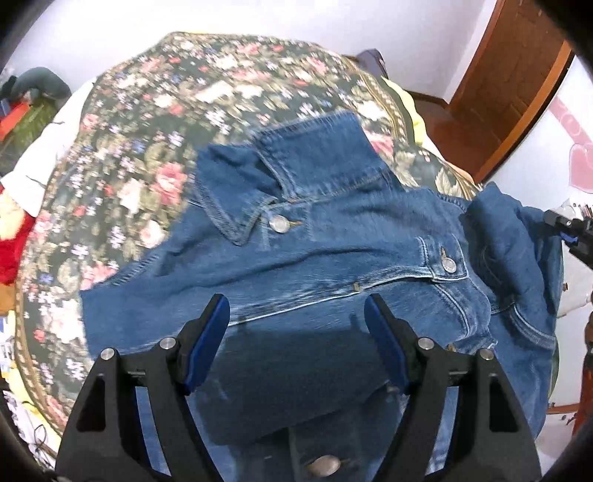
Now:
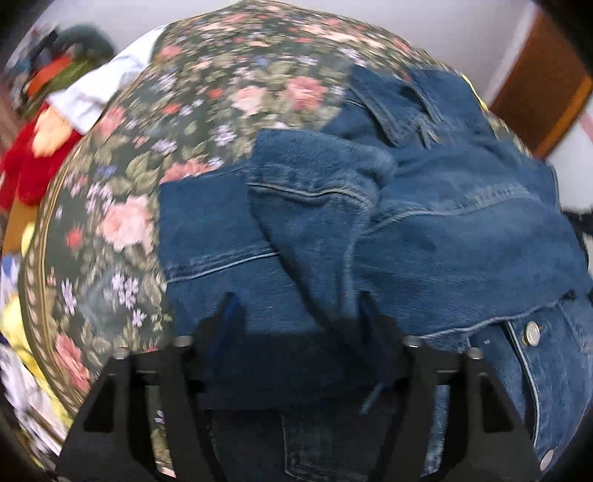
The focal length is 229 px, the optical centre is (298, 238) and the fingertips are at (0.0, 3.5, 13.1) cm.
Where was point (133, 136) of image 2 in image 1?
[59, 241]
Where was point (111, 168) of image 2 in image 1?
[49, 277]
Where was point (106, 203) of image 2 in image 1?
[51, 308]
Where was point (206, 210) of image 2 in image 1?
[108, 314]
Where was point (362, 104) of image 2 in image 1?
[200, 204]
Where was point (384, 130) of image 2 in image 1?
[222, 232]
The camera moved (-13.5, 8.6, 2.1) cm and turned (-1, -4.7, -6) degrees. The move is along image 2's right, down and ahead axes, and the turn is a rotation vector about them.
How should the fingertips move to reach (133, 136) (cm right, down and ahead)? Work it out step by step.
Same point in image 1: (59, 241)
Lens distortion: too large to triangulate
Estimated depth ≈ 19.7 cm
Right of the camera ≈ -19.3 cm
Down from the camera ≈ -12.0 cm
Offset = (right, down, depth) - fingertips = (-19.3, -12.0, 19.7) - (0.0, 3.5, 13.1) = (-19.3, -15.5, 6.6) cm
Between the fingers? no
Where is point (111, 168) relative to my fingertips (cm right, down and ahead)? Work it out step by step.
Same point in image 1: (49, 277)
Lens distortion: too large to triangulate
Estimated depth ≈ 17.0 cm
Right of the camera ≈ -19.4 cm
Down from the camera ≈ -7.3 cm
Offset = (right, down, depth) - fingertips = (-19.4, -7.3, 17.0) - (0.0, 3.5, 13.1) = (-19.4, -10.8, 3.9) cm
Between the fingers? no
